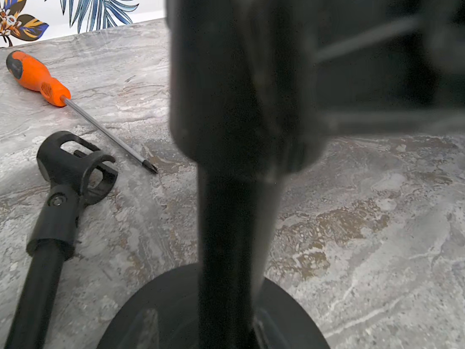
> Of the two sideways gaps around the black mic clip near <77, 171>, is the gap to the left border the smaller one?
yes
> A curtain is lowered over the photo from its top edge. Which of the black mic clip near <77, 171> or the orange-handled screwdriver near <56, 91> gets covered first?
the orange-handled screwdriver
